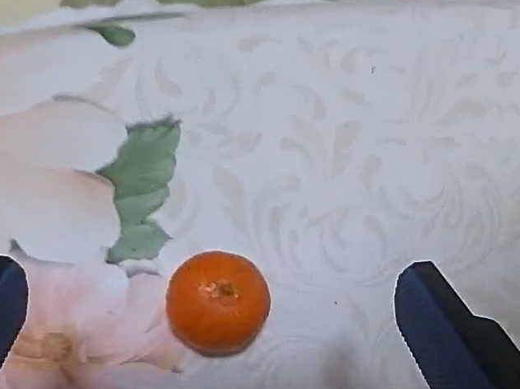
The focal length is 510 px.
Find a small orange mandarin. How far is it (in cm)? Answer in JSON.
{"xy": [218, 302], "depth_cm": 15.9}
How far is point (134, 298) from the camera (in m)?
0.185
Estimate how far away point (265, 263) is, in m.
0.197
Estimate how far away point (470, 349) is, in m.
0.077
